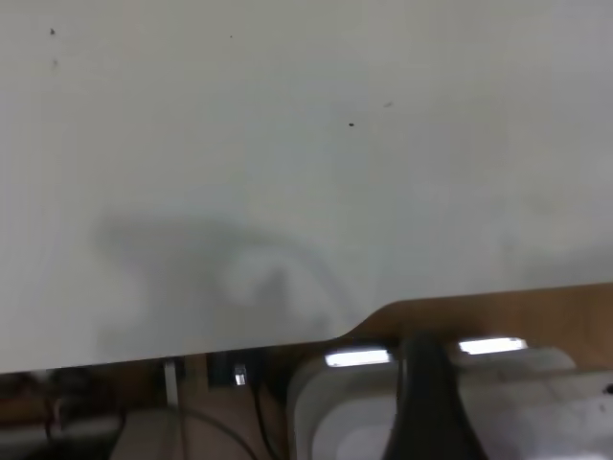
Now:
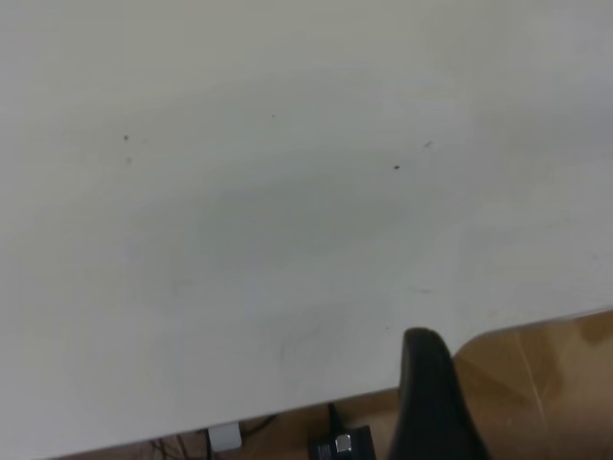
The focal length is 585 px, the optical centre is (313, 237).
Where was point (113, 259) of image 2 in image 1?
[32, 181]
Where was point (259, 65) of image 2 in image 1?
out of view
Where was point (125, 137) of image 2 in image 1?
[52, 31]
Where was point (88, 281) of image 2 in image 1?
[3, 202]
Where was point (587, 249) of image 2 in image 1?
[501, 238]
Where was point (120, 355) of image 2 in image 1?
[39, 285]
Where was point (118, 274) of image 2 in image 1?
[37, 199]
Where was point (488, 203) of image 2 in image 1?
[425, 180]
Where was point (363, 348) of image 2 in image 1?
[284, 305]
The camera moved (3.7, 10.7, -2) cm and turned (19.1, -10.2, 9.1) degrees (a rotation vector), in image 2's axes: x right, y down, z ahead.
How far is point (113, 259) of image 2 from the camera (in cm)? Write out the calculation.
Same point in image 1: (32, 181)
Lens distortion: small
Corrected for the turn = (32, 181) rotated by (-19.1, 10.2, -9.1) degrees = (155, 412)
Parallax in y = 412 - 259 = 153 px
Pixels from centre = 412 - 237 = 175 px
Depth = (focal length × move down - pixels from centre × move ahead) / parallax = (585 × 10.7 - 175 × (-2)) / 153 = (6259.5 - (-350)) / 153 = 6609.5 / 153 = 43.2 cm
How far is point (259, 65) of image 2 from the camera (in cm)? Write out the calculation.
Same point in image 1: out of view, so can't triangulate
Estimated depth ≈ 47.6 cm
